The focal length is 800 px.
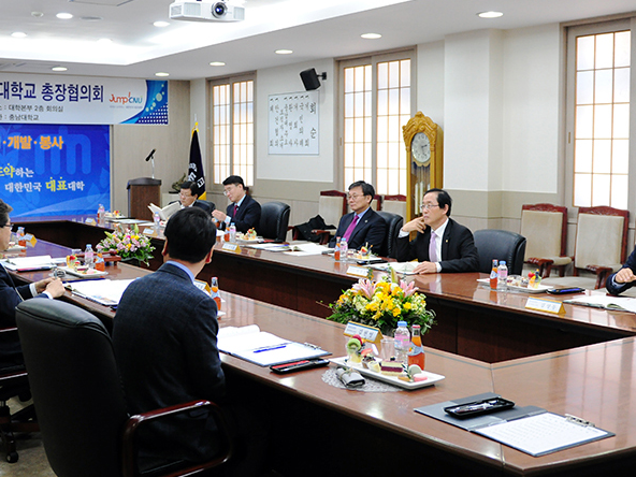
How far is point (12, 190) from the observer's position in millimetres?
11280

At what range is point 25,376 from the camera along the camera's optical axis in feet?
11.4

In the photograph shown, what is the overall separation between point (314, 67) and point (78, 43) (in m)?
2.96

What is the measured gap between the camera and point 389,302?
267 cm

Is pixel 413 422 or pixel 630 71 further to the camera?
pixel 630 71

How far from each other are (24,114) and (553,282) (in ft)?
26.8

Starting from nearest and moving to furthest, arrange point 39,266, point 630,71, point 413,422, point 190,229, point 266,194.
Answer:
point 413,422
point 190,229
point 39,266
point 630,71
point 266,194

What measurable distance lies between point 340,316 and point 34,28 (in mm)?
6972

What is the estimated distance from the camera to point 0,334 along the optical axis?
3.44m

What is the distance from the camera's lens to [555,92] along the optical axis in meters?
7.27

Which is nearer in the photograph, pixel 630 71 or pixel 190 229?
pixel 190 229

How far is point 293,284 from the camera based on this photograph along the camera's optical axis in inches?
216

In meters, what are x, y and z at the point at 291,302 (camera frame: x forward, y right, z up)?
(5.52, -0.18, -0.44)

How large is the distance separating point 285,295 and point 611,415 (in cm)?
358

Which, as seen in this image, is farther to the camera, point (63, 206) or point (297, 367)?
point (63, 206)

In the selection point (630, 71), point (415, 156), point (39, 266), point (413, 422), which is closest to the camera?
point (413, 422)

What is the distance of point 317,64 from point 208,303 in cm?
771

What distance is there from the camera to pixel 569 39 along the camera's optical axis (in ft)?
23.5

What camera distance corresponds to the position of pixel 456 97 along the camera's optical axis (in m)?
7.82

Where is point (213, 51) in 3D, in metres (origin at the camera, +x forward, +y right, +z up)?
(8.97, -1.18, 2.11)

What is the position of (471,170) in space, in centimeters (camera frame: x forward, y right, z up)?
(776, 146, 65)

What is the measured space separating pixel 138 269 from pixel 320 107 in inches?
207

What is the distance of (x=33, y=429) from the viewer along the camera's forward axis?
12.1 feet
